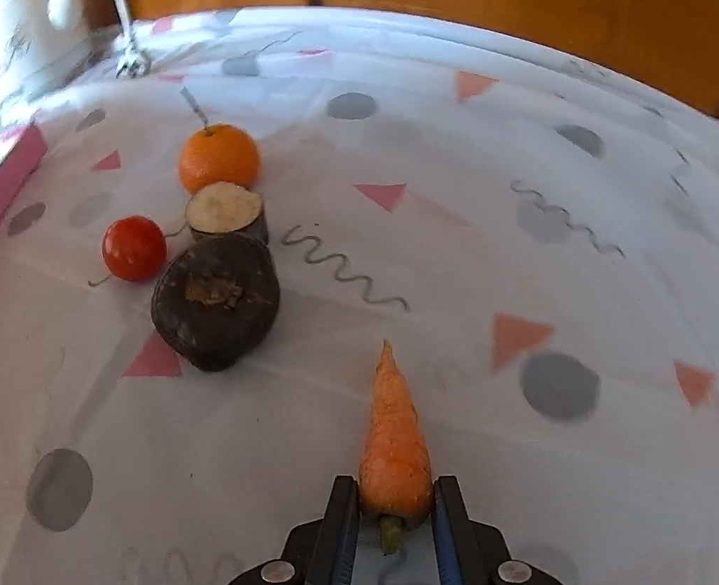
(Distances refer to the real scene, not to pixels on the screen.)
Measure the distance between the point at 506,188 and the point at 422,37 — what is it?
0.183 metres

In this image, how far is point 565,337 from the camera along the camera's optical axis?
15.3cm

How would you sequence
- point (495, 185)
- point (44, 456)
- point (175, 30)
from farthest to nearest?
1. point (175, 30)
2. point (495, 185)
3. point (44, 456)

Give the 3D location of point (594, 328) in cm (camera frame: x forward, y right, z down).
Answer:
(15.6, 9.4, 1.1)

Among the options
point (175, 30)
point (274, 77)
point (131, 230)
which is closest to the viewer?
point (131, 230)

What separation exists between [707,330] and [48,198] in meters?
0.375

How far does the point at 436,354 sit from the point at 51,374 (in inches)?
6.13

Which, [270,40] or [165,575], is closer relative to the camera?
[165,575]

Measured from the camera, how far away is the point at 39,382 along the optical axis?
0.142 metres

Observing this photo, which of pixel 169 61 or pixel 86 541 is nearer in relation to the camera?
pixel 86 541

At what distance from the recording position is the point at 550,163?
21.9 centimetres

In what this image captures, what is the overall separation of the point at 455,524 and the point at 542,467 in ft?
0.181

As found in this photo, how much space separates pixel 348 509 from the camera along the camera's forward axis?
90 millimetres

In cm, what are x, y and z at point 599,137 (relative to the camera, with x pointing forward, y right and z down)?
(21.8, 13.7, -9.8)

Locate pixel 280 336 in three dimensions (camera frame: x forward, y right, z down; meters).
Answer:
(0.155, -0.029, 0.015)

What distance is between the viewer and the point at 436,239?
18.6 cm

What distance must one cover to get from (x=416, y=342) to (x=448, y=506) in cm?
7.0

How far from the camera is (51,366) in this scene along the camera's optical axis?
0.147 metres

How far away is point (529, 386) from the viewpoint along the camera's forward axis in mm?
140

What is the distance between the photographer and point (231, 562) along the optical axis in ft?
0.344

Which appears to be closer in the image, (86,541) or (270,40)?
(86,541)

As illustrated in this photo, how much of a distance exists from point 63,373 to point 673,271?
280 millimetres

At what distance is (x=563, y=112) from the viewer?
223 mm
